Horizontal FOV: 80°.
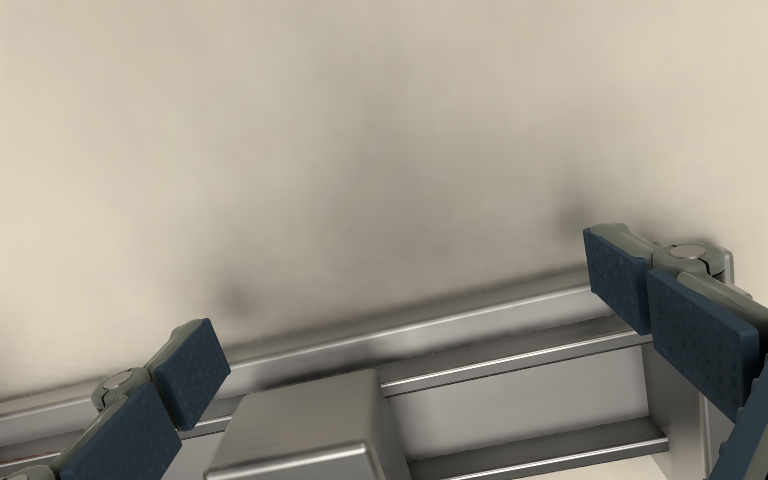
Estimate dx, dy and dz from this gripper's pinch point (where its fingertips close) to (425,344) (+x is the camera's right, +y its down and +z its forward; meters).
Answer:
(0.013, 0.020, 0.023)

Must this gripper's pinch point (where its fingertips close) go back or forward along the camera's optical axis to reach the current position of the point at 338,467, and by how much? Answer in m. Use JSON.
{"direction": "back", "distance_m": 0.022}

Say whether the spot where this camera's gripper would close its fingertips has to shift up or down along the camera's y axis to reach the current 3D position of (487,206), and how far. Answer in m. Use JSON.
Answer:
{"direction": "up", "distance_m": 0.037}

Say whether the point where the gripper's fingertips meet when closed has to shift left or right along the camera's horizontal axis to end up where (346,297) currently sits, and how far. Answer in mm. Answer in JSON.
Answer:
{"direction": "left", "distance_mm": 21}

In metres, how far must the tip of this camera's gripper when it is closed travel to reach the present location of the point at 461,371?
0.039

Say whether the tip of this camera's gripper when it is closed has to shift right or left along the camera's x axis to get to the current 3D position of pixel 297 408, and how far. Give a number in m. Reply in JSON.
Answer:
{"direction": "left", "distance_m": 0.037}

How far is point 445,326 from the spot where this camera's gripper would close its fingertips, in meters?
0.032

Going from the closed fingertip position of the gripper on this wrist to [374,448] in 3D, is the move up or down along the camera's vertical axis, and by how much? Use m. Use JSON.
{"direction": "down", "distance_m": 0.044}

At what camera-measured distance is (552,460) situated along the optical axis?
0.621 feet

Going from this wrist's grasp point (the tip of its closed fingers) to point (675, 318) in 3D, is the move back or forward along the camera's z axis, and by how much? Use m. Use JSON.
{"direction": "back", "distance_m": 0.059}

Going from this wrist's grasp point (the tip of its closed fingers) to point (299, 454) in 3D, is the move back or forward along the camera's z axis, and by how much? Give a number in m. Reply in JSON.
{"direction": "back", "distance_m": 0.021}

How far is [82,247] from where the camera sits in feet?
0.655

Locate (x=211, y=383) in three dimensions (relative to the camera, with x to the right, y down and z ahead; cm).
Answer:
(-6.2, 5.1, 16.3)

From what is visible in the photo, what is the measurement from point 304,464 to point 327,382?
0.038m

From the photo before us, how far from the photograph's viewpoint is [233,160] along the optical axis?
0.186 meters

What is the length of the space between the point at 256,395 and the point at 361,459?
0.061m

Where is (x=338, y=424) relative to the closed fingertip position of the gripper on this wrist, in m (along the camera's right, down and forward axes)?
(-0.020, 0.039, -0.013)

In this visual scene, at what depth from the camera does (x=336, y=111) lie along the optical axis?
0.587ft

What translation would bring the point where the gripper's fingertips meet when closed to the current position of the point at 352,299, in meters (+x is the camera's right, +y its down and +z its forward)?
(-0.018, 0.003, 0.034)

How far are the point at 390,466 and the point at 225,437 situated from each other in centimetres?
6.0
